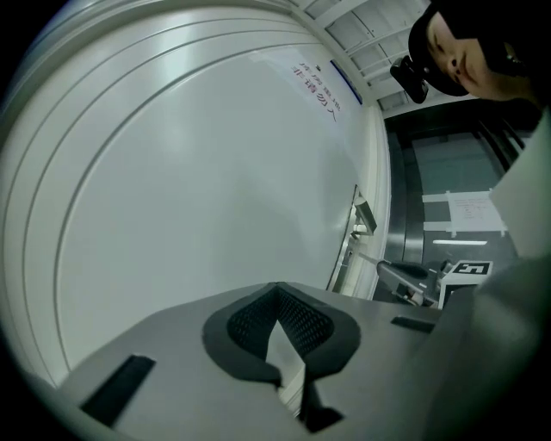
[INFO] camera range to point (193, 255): 12 centimeters.
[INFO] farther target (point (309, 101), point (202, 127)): Point (309, 101).
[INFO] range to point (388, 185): 43 centimeters.
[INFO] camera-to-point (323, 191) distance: 25 centimeters.
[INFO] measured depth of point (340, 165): 30 centimeters.
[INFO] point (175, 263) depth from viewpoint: 11 centimeters.
